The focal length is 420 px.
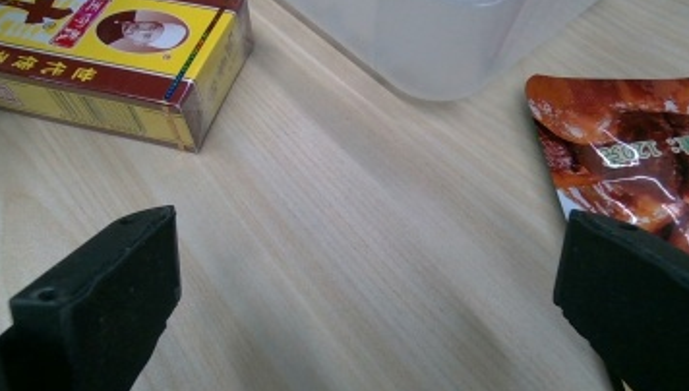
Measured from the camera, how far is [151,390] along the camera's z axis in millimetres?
106

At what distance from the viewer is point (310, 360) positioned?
111 millimetres

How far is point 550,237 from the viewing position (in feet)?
0.44

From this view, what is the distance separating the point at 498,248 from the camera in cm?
13.0

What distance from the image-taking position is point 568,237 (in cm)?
8.5

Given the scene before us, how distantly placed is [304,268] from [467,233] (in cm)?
5.1

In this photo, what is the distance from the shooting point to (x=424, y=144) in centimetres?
15.0

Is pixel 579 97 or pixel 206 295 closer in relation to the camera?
pixel 206 295

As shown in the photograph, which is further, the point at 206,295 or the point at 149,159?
the point at 149,159

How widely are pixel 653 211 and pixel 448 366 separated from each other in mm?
83

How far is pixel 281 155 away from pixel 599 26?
15.2cm

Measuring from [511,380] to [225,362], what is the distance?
7.5 centimetres

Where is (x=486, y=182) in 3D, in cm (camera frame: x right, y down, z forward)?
(4.7, -0.4, 14.2)

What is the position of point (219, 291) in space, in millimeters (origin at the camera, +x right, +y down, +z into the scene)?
(-36, 28, 120)

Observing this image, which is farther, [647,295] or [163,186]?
[163,186]

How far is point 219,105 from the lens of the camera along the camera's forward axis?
0.499 ft

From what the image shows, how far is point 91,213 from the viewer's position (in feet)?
0.43
